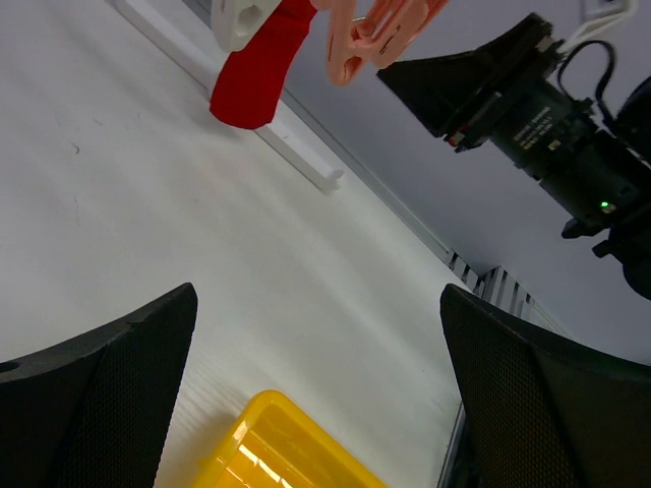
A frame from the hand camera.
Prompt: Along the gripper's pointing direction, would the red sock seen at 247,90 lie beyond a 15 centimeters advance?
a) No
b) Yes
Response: b)

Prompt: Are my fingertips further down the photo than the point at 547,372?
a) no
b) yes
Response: a)

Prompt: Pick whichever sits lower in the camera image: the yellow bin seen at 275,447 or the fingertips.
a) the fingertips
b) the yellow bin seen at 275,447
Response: b)

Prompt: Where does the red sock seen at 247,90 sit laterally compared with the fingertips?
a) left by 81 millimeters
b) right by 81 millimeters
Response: a)

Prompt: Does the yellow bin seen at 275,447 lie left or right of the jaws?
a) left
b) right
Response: a)

